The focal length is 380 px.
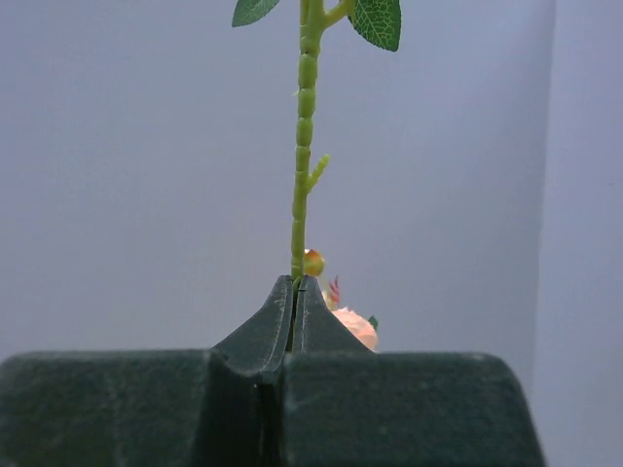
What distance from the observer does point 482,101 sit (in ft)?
1.837

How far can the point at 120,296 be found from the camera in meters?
0.555

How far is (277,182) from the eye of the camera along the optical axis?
1.820 ft

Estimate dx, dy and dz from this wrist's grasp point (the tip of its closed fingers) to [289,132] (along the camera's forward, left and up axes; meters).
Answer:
(0.398, 0.029, 0.167)

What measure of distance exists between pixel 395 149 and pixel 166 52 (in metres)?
0.348

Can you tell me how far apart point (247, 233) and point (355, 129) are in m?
0.218

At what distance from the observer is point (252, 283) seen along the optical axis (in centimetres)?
57.0

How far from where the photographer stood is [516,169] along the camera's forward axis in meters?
0.574

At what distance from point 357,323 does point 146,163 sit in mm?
382

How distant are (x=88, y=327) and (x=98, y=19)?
43.0cm

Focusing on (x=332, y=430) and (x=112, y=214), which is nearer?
(x=332, y=430)

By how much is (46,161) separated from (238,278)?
311mm

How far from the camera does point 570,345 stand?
537 millimetres

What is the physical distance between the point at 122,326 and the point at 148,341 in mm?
44

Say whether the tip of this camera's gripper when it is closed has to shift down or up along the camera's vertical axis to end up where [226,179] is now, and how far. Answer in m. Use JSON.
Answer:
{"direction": "up", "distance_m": 0.100}

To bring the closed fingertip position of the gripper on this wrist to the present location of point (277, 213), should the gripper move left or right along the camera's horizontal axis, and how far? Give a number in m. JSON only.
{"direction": "left", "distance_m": 0.047}

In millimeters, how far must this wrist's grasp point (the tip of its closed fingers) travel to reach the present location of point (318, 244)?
421

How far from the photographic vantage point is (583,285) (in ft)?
1.671

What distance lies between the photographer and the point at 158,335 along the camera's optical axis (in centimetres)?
56.7

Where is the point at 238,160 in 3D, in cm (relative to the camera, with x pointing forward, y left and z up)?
(54.6, 10.9, 10.8)

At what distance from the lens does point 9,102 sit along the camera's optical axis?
0.510 meters

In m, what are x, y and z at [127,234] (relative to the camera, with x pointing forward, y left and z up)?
(0.545, 0.268, 0.001)

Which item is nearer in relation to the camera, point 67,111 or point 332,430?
point 332,430

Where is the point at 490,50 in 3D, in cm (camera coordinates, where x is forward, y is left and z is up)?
(55.3, -25.8, 27.2)
